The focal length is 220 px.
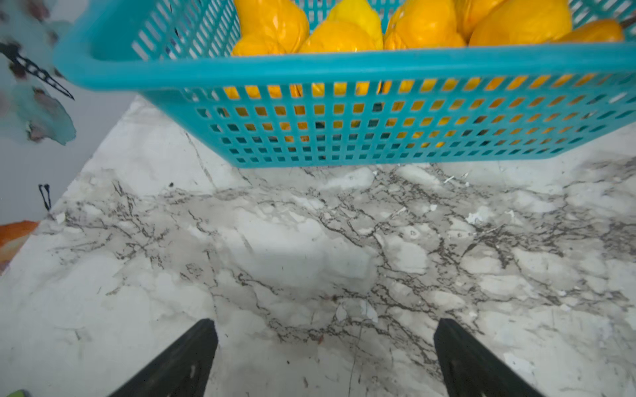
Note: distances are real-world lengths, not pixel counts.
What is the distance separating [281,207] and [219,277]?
0.212ft

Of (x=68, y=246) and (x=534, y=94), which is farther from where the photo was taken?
(x=68, y=246)

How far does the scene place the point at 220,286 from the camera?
156 millimetres

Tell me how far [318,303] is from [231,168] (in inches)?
5.16

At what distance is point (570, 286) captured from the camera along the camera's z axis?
0.145 meters

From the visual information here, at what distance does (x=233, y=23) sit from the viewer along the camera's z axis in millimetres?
222

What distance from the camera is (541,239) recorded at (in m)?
0.160

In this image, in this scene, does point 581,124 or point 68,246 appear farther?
point 68,246

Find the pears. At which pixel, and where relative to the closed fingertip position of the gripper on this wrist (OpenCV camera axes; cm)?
(272, 24), offset (-4.3, -19.7, 10.1)

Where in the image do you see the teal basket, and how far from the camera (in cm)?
(344, 65), 8.9 cm

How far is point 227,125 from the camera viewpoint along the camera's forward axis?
0.443 feet

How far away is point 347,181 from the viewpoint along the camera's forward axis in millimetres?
189

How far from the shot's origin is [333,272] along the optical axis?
15.6cm

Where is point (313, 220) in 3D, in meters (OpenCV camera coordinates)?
(-0.006, 0.014, 0.174)

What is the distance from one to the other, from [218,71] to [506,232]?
0.204m

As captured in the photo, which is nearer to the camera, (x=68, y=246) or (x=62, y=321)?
(x=62, y=321)

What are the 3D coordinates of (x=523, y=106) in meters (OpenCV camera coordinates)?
(0.116, -0.051, 0.127)

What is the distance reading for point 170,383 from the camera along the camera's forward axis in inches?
2.65

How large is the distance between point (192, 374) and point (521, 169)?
0.831 feet
